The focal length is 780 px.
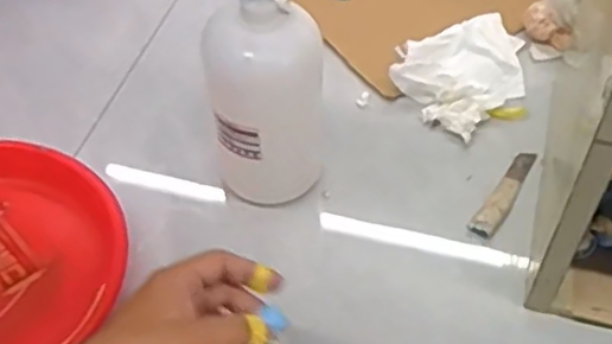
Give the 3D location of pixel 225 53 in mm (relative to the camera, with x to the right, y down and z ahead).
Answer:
(-57, -86, 586)

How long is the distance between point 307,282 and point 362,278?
0.046 metres

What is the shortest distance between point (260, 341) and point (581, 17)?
484 mm

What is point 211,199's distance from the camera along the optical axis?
2.287 ft

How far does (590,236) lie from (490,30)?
275 mm

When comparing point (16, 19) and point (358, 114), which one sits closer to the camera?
point (358, 114)

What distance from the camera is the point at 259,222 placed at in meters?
0.686

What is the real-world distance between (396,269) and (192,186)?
19.4 centimetres

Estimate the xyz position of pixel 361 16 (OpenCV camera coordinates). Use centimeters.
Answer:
(6.2, -17.2, 86.5)

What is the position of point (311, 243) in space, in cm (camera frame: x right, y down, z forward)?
(0.5, 6.2, 67.7)

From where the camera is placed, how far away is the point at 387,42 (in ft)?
2.731

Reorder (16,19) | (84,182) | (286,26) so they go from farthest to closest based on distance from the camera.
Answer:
(16,19), (84,182), (286,26)

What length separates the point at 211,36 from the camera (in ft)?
1.956

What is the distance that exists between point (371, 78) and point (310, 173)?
13.9 cm

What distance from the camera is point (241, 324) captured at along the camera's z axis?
1.603 ft

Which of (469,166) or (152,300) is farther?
(469,166)

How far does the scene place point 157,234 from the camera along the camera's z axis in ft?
2.250

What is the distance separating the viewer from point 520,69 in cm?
79.9

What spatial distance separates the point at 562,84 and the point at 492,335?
12.46 inches

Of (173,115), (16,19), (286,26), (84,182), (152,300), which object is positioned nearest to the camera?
(152,300)

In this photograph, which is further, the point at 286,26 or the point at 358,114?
the point at 358,114

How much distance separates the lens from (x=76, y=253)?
2.171 ft

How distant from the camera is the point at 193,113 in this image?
752 millimetres
